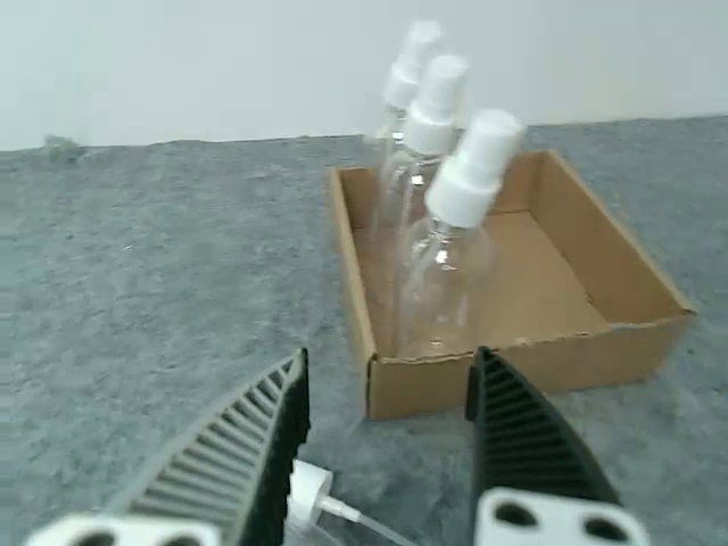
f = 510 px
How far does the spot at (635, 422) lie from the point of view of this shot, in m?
approximately 0.23 m
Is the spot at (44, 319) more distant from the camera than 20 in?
nope
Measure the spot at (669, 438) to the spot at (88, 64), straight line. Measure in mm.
approximately 438 mm
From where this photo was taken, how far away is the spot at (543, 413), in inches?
approximately 4 in
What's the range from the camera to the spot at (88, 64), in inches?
approximately 15 in
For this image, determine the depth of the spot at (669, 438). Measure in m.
approximately 0.22 m
